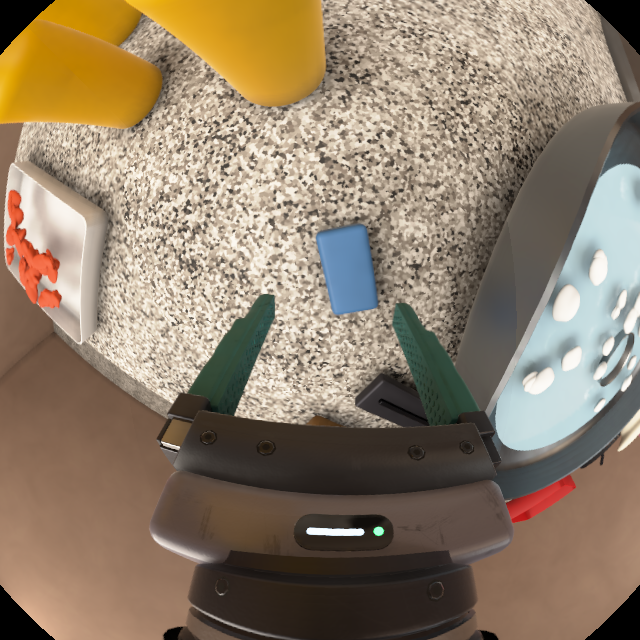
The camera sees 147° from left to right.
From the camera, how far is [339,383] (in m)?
0.336

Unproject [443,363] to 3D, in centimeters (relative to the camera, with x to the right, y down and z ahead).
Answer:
(5.6, 2.0, 10.2)

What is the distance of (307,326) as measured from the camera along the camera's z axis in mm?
296

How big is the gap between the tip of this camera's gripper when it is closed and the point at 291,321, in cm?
13.3

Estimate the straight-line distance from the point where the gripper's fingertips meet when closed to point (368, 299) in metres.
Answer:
0.094

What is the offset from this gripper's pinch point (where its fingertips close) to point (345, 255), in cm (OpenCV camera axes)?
(1.4, -5.4, 6.4)

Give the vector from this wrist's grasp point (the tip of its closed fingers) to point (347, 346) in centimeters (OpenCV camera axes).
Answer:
(2.4, 4.0, 13.9)

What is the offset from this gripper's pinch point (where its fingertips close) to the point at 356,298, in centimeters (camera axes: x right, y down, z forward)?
(2.7, -1.5, 8.4)

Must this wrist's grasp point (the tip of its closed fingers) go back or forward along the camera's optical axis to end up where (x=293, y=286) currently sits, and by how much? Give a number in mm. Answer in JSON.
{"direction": "forward", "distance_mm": 105}

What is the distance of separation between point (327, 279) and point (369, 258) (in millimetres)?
46

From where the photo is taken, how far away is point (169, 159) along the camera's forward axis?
0.204 metres

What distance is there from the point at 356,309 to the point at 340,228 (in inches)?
3.33

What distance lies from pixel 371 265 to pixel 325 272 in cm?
4.6

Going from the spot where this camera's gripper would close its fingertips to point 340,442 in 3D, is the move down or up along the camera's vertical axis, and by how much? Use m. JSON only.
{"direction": "down", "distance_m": 0.037}

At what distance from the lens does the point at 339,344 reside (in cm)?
30.5

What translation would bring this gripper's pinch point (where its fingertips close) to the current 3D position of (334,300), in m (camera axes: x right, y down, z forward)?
(0.005, -0.013, 0.087)

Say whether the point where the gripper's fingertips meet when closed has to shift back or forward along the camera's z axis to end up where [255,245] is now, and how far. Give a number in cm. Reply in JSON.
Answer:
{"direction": "forward", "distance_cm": 8.5}

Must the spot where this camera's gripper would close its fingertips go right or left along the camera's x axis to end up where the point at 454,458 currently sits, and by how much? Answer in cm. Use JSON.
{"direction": "right", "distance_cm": 2.4}

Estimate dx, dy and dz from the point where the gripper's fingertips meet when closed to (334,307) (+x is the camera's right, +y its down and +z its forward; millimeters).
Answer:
(5, -6, 91)

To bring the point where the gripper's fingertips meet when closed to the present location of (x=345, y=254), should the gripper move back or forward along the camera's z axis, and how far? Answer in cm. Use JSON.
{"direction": "forward", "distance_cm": 6.4}
